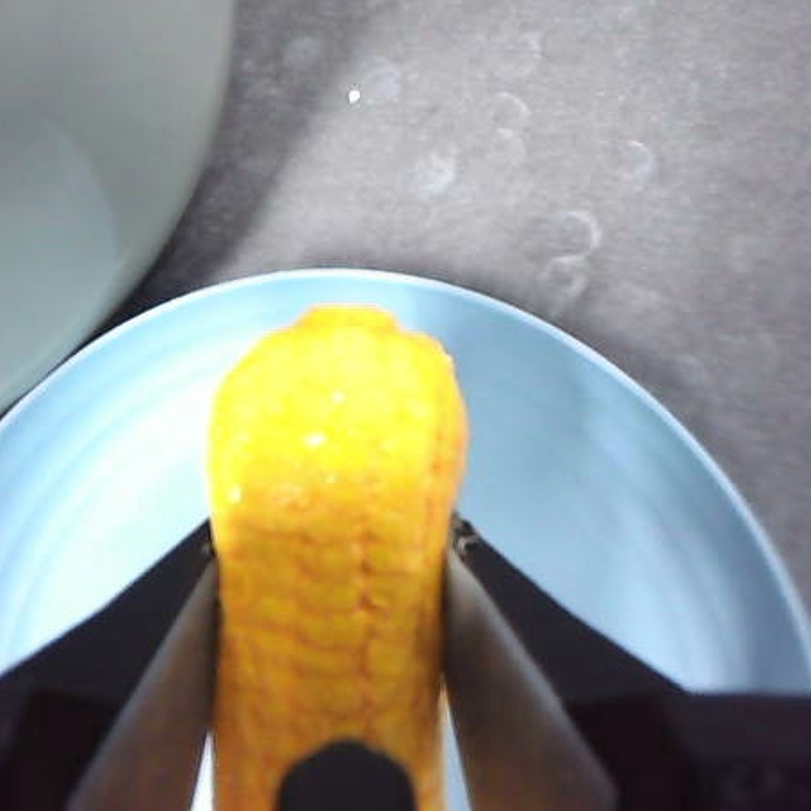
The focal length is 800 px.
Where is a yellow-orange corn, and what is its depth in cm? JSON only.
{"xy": [337, 437], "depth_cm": 10.5}
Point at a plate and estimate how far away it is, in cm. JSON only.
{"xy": [590, 485], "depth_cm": 18.0}
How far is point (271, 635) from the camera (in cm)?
10.5
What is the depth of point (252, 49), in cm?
24.5
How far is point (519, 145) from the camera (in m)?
0.216
